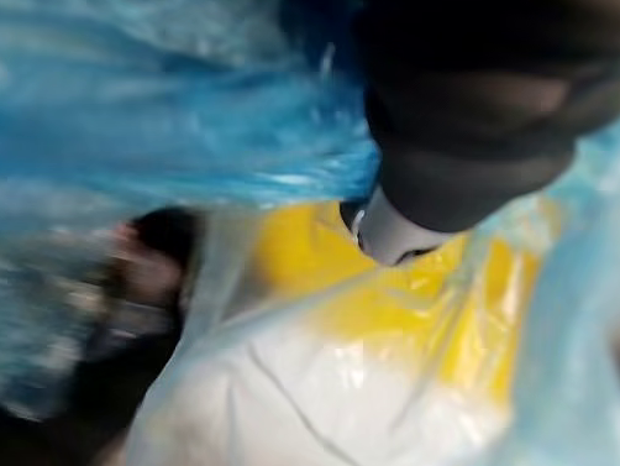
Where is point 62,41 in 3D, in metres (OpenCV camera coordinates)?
(-0.059, -0.046, 0.092)

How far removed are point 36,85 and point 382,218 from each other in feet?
0.310

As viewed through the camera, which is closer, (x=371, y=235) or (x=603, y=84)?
(x=603, y=84)

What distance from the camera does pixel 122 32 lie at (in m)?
0.082

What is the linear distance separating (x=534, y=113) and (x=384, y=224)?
56 mm

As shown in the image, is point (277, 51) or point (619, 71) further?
point (277, 51)

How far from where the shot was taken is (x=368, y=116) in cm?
8.9

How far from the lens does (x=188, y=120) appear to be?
3.46 inches

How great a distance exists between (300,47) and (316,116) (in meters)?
0.015

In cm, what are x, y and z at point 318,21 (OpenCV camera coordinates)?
(0.2, -4.5, 7.9)

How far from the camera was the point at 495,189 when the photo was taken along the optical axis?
0.265 ft

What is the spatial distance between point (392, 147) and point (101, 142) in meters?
0.071

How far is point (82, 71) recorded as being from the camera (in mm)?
91

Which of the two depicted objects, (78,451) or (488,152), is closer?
(488,152)

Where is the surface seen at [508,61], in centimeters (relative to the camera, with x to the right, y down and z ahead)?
(3.3, -2.9, 6.0)

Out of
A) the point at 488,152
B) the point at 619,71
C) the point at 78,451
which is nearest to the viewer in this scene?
the point at 619,71

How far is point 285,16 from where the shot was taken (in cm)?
7.8

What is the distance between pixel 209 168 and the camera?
3.78 inches

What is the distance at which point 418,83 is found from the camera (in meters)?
0.075

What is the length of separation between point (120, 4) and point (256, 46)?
0.088 feet

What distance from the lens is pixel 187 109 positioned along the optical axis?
8.7 cm

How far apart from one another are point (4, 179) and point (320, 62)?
0.264 feet

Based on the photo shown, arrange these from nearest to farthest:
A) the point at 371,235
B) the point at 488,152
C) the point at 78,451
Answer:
1. the point at 488,152
2. the point at 371,235
3. the point at 78,451
